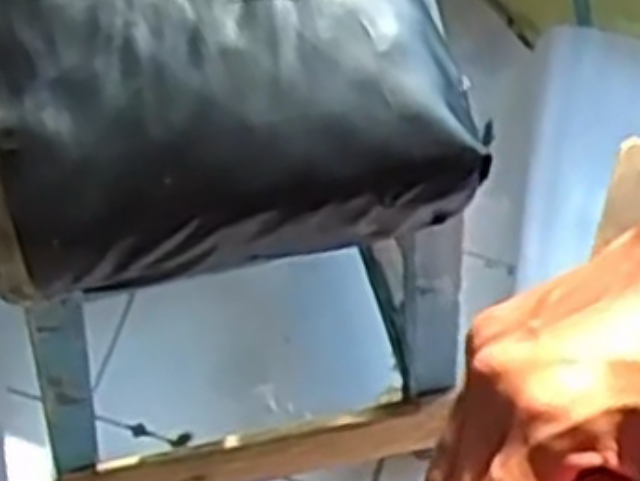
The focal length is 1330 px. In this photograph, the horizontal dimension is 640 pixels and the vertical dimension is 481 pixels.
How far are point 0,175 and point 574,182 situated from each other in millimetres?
741

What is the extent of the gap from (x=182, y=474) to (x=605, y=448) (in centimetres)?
82.6

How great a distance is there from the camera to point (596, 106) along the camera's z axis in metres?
1.446

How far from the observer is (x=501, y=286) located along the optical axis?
4.680 ft

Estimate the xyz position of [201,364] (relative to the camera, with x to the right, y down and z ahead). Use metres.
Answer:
(-0.115, 0.120, 1.298)

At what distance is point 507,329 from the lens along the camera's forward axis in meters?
0.402

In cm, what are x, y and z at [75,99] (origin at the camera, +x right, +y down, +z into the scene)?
(-15.0, -8.6, 81.2)

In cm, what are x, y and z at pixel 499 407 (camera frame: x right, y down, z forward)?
(5.2, 4.8, 38.6)

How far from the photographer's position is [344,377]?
1.351 meters

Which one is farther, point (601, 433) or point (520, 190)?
point (520, 190)

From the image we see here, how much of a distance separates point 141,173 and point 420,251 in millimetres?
239

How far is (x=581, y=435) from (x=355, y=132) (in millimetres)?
496

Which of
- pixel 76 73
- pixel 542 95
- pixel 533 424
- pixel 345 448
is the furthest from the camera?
pixel 542 95

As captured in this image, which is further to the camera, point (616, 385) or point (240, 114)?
point (240, 114)

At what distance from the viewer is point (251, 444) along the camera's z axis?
1.155 m

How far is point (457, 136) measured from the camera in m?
0.857

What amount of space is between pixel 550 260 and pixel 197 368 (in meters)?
0.384

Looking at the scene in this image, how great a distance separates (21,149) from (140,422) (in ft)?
1.821

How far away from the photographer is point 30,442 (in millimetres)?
1294

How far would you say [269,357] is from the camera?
4.326 ft

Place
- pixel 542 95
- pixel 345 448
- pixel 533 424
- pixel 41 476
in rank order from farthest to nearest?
1. pixel 542 95
2. pixel 41 476
3. pixel 345 448
4. pixel 533 424

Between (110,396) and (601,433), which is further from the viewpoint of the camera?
(110,396)

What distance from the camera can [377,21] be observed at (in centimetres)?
86.3
